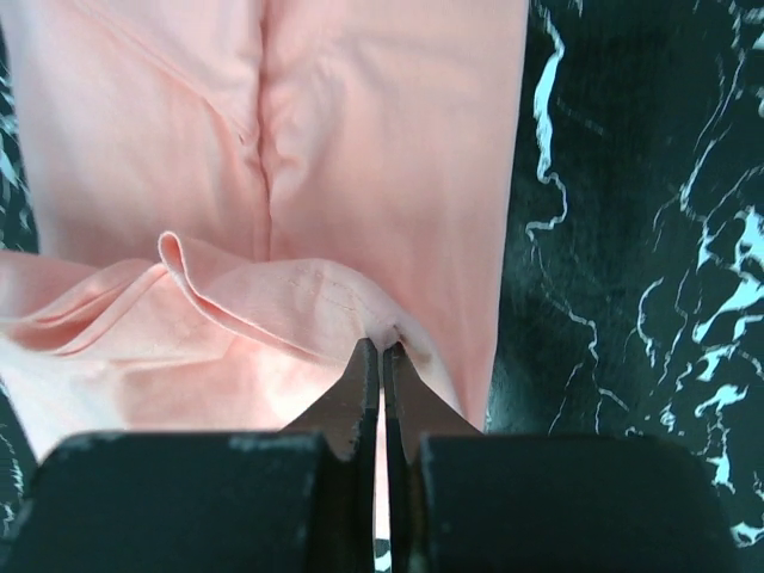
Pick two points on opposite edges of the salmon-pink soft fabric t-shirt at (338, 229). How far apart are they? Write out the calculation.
Physical size ≈ 22.2 cm
Opposite edges: (38, 229), (504, 229)
Size in the image = 504 - 38 = 466 px
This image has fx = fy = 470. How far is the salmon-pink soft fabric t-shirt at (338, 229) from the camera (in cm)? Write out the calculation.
Depth = focal length * physical size / size in the image = 470 * 22.2 / 466 = 22.4 cm
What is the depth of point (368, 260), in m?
0.207
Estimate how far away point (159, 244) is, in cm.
17.0
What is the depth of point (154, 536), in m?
0.030
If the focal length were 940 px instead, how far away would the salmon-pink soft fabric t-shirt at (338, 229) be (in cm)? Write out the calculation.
Depth = focal length * physical size / size in the image = 940 * 22.2 / 466 = 44.8 cm
